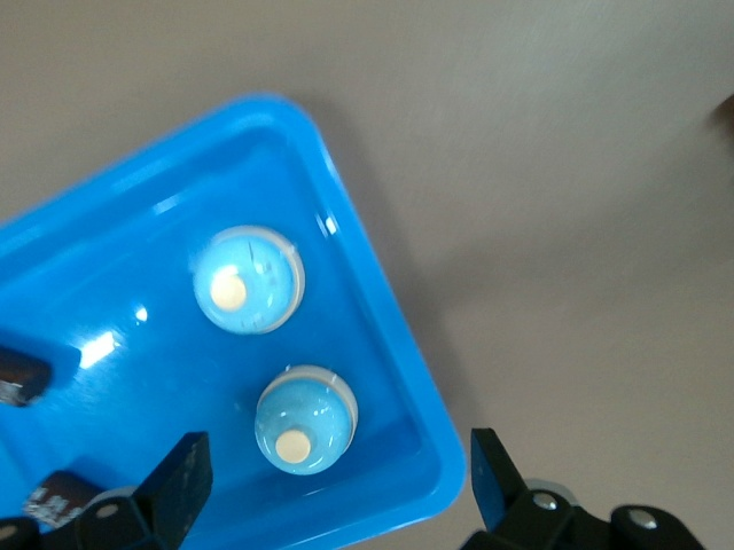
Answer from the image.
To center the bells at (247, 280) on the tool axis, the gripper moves 5.5 cm left and 4.8 cm up.
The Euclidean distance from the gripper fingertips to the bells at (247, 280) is 11.3 cm.
